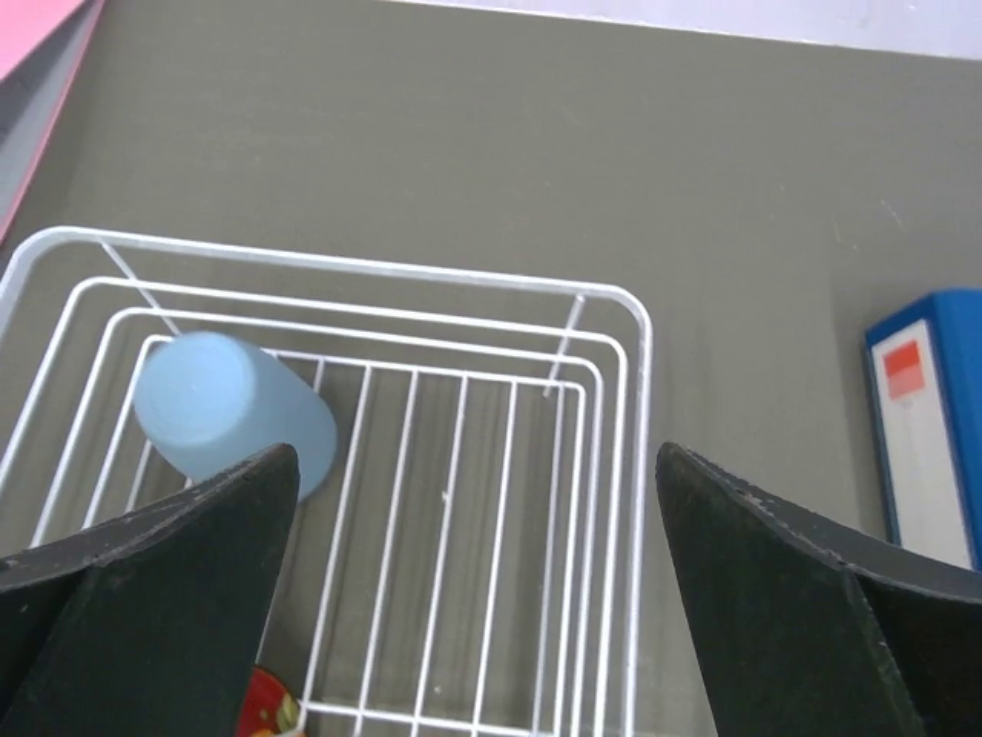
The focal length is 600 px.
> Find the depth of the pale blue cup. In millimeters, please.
251
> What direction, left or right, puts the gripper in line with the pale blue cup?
left
